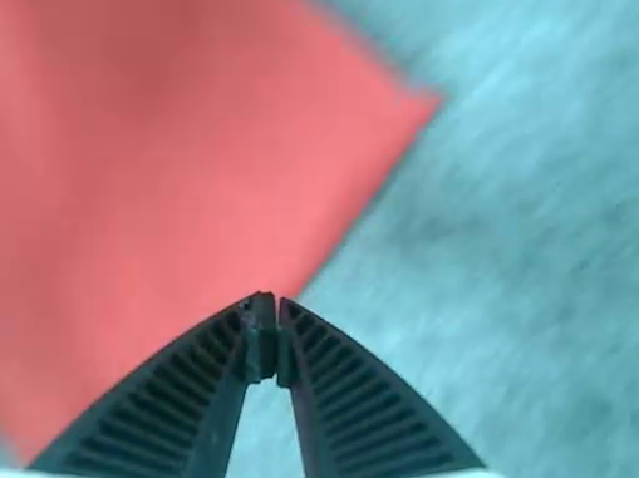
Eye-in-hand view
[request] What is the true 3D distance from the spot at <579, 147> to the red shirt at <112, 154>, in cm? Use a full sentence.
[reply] From the spot at <579, 147> to the red shirt at <112, 154> it is 15.1 centimeters.
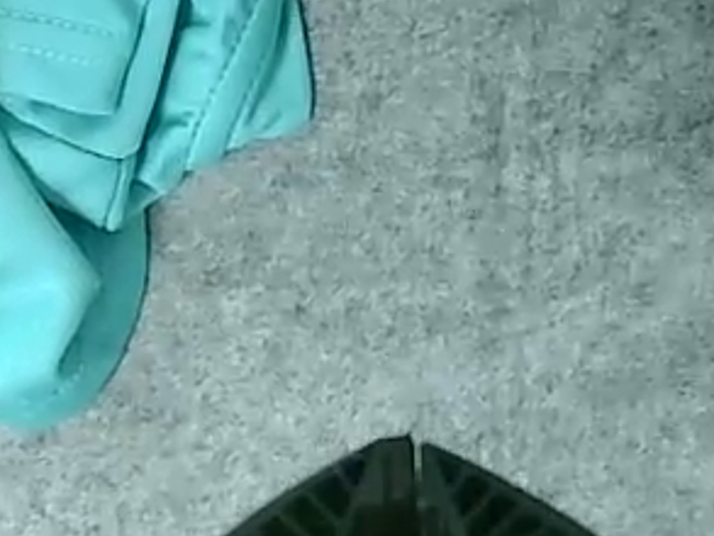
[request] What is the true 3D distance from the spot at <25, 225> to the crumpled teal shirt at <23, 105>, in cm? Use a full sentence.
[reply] From the spot at <25, 225> to the crumpled teal shirt at <23, 105> it is 2.4 centimeters.
